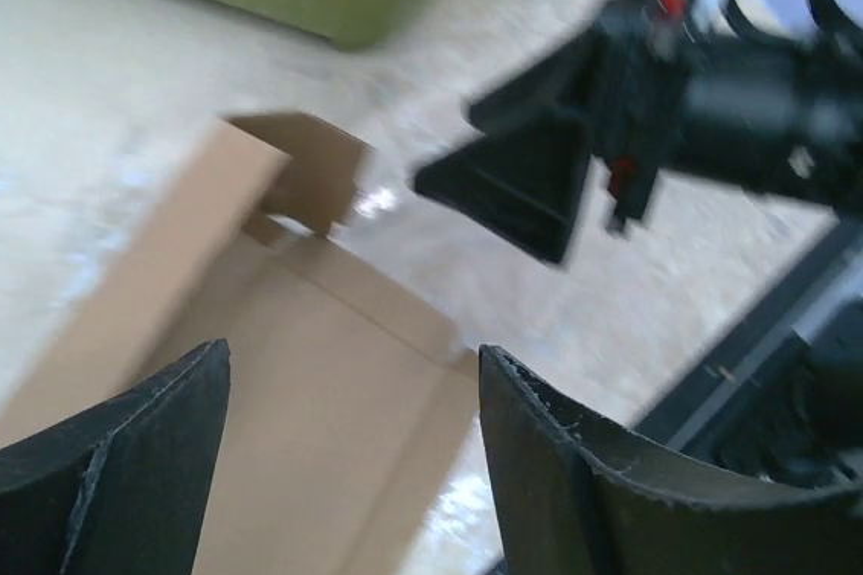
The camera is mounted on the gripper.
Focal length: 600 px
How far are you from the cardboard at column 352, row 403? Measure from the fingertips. 212 mm.
